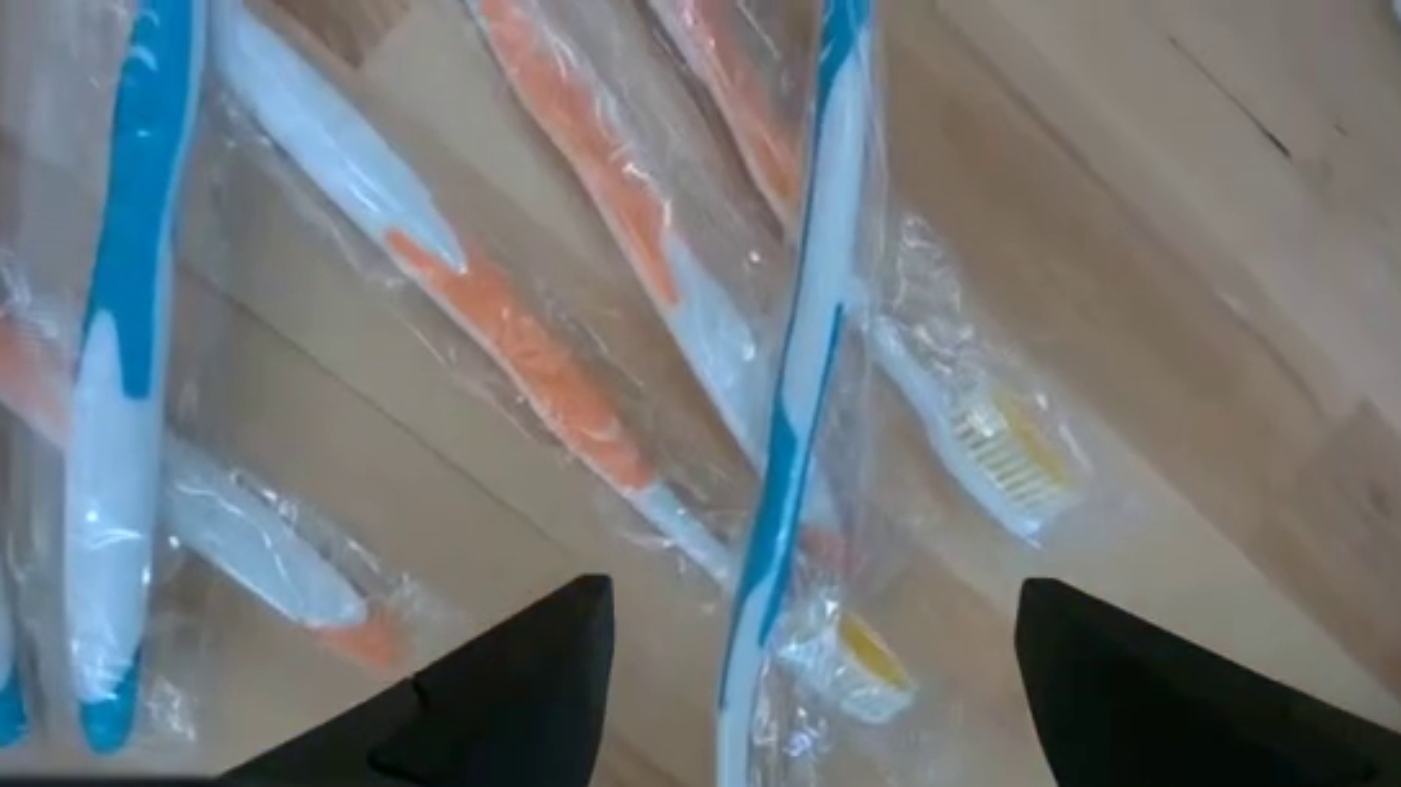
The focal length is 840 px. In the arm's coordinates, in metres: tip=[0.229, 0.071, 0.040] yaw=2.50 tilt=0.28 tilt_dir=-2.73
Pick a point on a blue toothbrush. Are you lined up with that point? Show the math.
Blue toothbrush: pixel (788, 465)
Going straight down, the gripper lands at: (773, 553)
Error right in the image ≈ 0.002 m
Error up in the image ≈ 0.015 m
Image right, in the arm's axes = (cos(yaw), sin(yaw)) = (cos(2.50), sin(2.50)) = (-0.801, 0.598)
Image up, in the arm's axes = (-sin(yaw), cos(yaw)) = (-0.598, -0.801)
Move = error right · image right + error up · image up = 0.002 · (-0.801, 0.598) + 0.015 · (-0.598, -0.801) = (-0.011, -0.011) m
Goal = tip + move = (0.229, 0.071) + (-0.011, -0.011) = (0.218, 0.060) m
Length of the move = √((-0.011)² + (-0.011)²) = 0.016 m
Lined up (within 0.02 m)? 0.016 < 0.02, so yes
